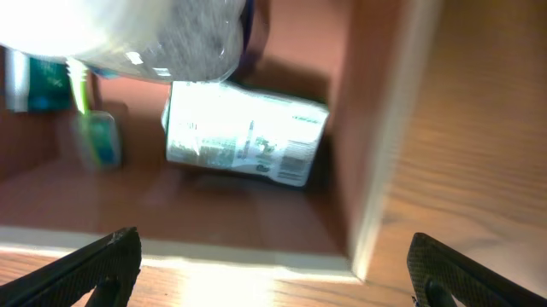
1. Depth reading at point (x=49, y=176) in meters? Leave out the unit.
0.157
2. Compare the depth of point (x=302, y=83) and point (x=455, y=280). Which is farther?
point (x=302, y=83)
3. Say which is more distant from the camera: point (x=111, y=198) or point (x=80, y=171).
point (x=80, y=171)
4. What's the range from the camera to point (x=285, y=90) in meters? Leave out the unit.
0.181
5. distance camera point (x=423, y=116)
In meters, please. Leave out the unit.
0.187
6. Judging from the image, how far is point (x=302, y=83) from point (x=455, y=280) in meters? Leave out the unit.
0.137
